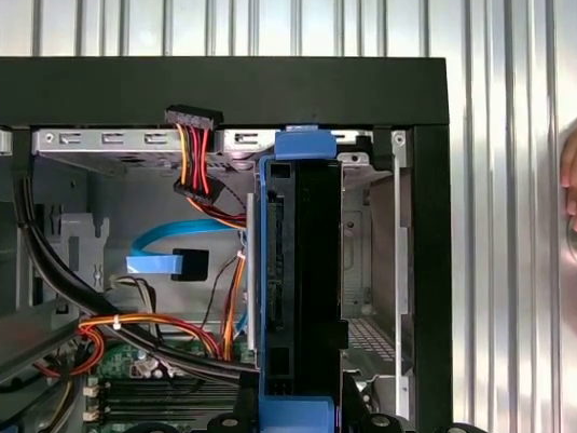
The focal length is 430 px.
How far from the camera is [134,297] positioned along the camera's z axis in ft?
1.179

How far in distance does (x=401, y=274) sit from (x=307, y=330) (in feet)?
0.345

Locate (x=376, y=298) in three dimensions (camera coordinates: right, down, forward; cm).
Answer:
(7.6, 7.1, 37.1)

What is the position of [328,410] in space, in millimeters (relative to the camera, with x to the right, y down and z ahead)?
(12, 57, 127)

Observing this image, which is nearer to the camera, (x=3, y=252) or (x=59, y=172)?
(x=3, y=252)

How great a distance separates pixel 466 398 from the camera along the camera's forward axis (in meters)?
0.399

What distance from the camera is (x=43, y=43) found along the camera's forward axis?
0.385 meters

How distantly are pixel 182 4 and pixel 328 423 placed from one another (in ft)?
1.265

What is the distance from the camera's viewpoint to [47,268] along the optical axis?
0.256 meters

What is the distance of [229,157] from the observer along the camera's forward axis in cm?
24.7

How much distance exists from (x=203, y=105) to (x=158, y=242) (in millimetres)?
206

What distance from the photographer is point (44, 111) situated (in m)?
0.210

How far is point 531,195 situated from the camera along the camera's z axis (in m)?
0.403

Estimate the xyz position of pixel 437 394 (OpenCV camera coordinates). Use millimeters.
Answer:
(75, 90, 218)

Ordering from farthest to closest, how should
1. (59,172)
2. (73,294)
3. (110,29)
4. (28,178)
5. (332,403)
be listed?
(110,29)
(59,172)
(73,294)
(28,178)
(332,403)

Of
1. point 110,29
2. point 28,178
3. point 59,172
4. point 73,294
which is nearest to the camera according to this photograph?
point 28,178

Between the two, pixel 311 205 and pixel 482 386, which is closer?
pixel 311 205

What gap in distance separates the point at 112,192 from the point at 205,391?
0.193m

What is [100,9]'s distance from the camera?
1.270ft

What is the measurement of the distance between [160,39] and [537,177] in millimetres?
377

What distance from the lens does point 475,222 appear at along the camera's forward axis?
40.0 cm

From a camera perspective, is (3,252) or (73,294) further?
(73,294)

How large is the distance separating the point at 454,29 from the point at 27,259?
40.8 centimetres
